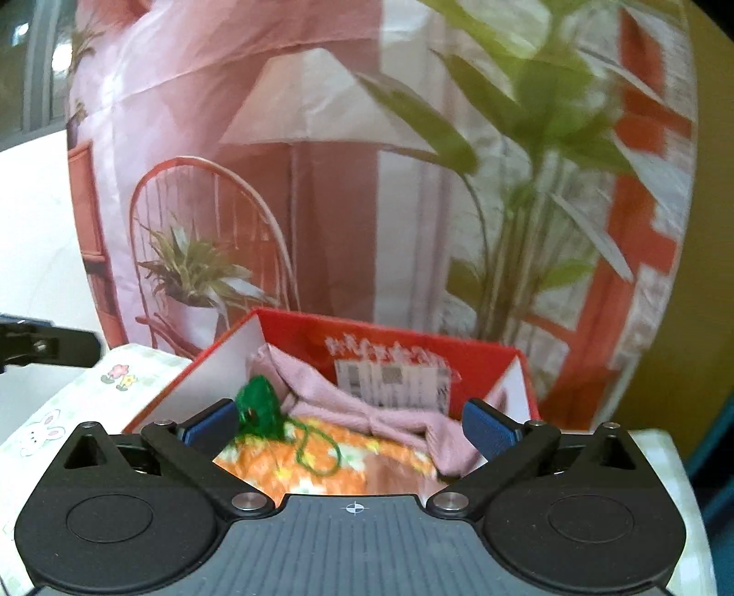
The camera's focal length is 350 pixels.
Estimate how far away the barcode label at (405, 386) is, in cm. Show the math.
True span ≈ 13.3 cm
Endpoints: (337, 380), (449, 391)
Span in the image = sqrt((449 - 337)^2 + (391 - 380)^2) = 113 px
Distance = focal length * true span / span in the image = 350 * 13.3 / 113 = 41.2 cm
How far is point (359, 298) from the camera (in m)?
0.481
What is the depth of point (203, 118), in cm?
41.7
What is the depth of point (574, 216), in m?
0.332
